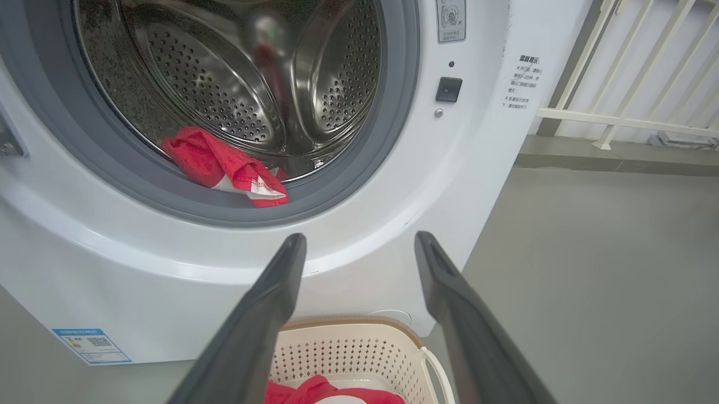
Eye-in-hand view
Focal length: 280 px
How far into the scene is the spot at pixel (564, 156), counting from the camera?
132.0 cm
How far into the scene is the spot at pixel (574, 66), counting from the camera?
126.2 cm
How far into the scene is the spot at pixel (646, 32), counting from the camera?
116.6 cm
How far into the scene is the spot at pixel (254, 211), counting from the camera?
32.5 cm
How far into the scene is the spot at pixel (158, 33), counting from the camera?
48.9 cm
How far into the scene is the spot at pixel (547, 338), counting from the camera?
60.3 cm
